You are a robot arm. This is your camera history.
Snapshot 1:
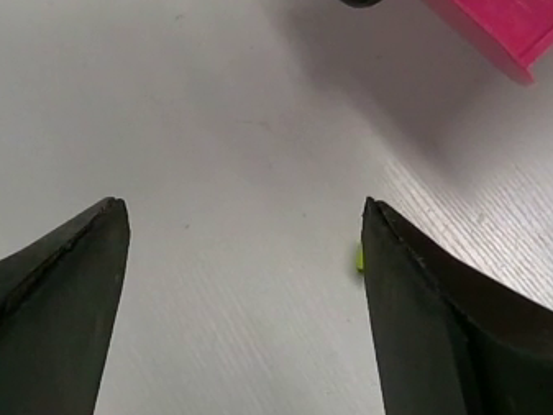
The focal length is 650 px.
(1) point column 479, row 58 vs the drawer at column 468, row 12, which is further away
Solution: point column 479, row 58
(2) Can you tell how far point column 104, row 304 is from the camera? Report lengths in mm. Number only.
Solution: 133
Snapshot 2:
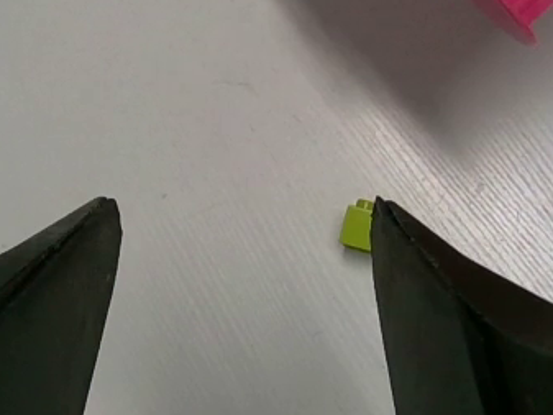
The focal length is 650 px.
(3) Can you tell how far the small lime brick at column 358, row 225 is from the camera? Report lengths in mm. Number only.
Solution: 315
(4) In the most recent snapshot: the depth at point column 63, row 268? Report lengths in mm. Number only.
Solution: 112
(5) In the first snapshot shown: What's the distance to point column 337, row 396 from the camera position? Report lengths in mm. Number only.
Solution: 360
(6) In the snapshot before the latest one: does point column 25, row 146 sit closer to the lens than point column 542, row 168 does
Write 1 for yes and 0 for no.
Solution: 0
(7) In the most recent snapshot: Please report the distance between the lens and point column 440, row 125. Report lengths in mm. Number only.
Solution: 343
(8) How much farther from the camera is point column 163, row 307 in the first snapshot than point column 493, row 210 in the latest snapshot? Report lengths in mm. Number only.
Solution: 55
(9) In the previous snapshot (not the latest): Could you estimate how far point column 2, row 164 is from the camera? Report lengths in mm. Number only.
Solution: 426
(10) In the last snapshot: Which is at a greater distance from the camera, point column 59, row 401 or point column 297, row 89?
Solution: point column 297, row 89
